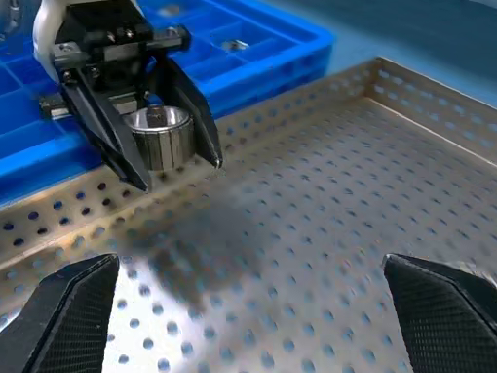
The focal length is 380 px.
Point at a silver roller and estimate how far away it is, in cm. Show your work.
Location: (162, 129)
Endpoints: (153, 105), (179, 165)
Apparent span = sqrt((179 - 153)**2 + (165 - 105)**2) = 65 px
Actual span ~ 3.7 cm
Distance = focal length * actual span / apparent span = 380 * 3.7 / 65 = 21.6 cm
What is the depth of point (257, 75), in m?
0.29
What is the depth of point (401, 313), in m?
0.10
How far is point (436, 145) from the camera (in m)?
0.33
